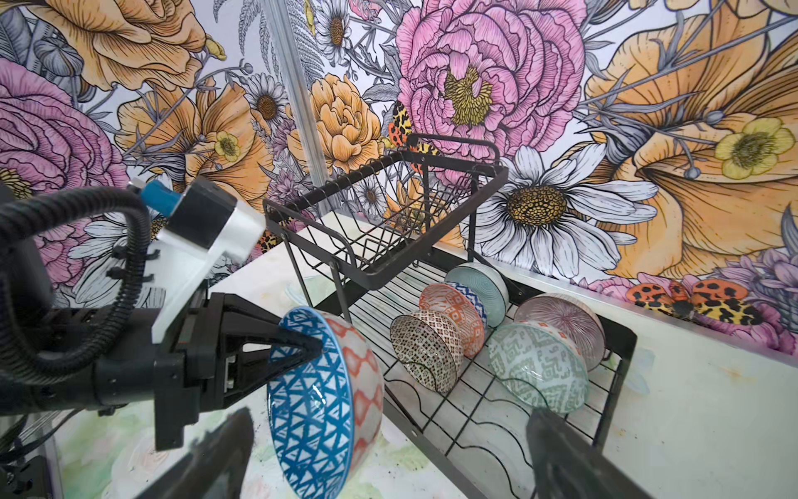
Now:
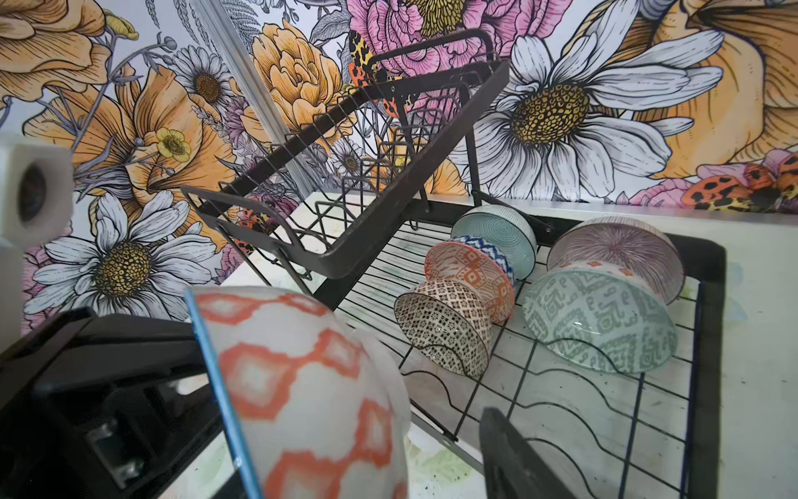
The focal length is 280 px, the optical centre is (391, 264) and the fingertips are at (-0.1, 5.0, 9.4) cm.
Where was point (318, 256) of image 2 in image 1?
[365, 274]
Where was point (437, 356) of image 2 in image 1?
[416, 372]
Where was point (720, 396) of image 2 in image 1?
[608, 441]
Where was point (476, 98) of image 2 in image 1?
[483, 189]
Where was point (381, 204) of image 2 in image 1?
[410, 249]
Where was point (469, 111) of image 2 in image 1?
[478, 198]
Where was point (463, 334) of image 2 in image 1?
[439, 359]
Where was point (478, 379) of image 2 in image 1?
[445, 395]
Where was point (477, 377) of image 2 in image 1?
[445, 394]
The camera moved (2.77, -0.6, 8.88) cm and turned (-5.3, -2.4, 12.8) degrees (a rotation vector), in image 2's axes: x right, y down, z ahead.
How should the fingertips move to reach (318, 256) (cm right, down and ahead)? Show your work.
Same point in image 1: (365, 274)
Lens distortion: small
Corrected for the turn = (365, 274) rotated by (5.3, 2.4, -12.8) degrees = (377, 252)
Disparity in x = 377 - 318 = 59 px
Pixels from centre = 377 - 391 = -14 px
Depth = (focal length × move right - pixels from centre × move ahead) / disparity = (280 × 2.77 - (-14) × 8.88) / 59 = (775.6 - (-124.32)) / 59 = 899.92 / 59 = 15.3 cm
Right of the camera = (x - centre x) × depth / focal length = (318 - 391) × 15.3 / 280 = -4.0 cm
Down from the camera = (y - centre y) × depth / focal length = (256 - 264) × 15.3 / 280 = -0.4 cm
From the fingertips = (right, down, depth) - fingertips = (-4.0, -0.4, 15.3) - (-0.1, 5.0, 9.4) = (-3.9, -5.4, 5.9) cm
Would the fingertips close on that exact spot? no
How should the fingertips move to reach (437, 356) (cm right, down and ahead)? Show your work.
Same point in image 1: (416, 372)
Lens distortion: small, but non-square pixels can throw off triangulation
Estimated depth ≈ 34.7 cm
Right of the camera ≈ 5.8 cm
Down from the camera ≈ 10.7 cm
From the fingertips = (right, down, depth) - fingertips = (5.8, 10.7, 34.7) - (-0.1, 5.0, 9.4) = (5.9, 5.7, 25.3) cm
Would the fingertips close on that exact spot? no
